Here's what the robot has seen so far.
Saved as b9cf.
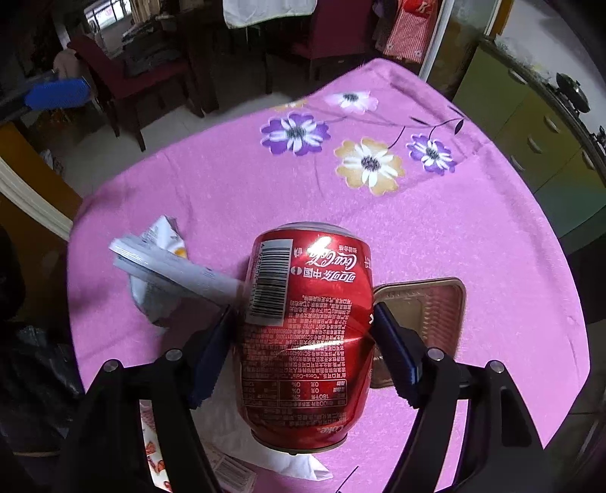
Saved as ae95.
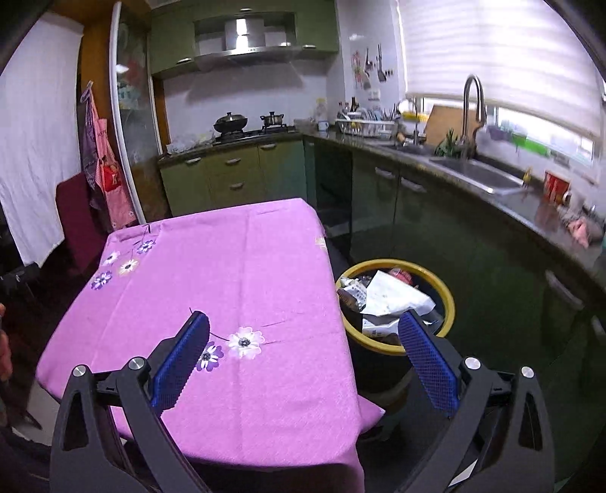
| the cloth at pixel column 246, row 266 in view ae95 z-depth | 43.2 cm |
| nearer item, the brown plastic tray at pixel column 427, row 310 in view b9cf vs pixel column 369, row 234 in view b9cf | the brown plastic tray at pixel column 427, row 310 in view b9cf |
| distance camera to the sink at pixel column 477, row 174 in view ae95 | 67.2 cm |
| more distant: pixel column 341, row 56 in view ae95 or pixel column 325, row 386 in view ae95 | pixel column 341, row 56 in view ae95 |
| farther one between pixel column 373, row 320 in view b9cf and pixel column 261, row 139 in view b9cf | pixel column 261, row 139 in view b9cf |
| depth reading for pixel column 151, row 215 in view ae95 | 150.2 cm |
